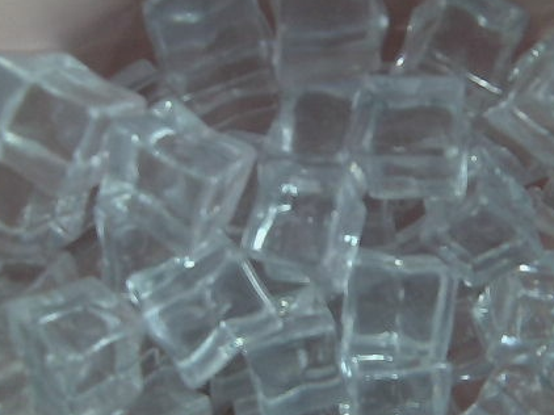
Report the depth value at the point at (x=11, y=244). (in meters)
0.136
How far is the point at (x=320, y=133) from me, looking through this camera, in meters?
0.129
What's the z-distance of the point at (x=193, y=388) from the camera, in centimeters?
14.7
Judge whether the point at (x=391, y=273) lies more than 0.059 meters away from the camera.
yes
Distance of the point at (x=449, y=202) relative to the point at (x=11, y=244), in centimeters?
9.7
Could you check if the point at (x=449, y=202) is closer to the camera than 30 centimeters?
yes
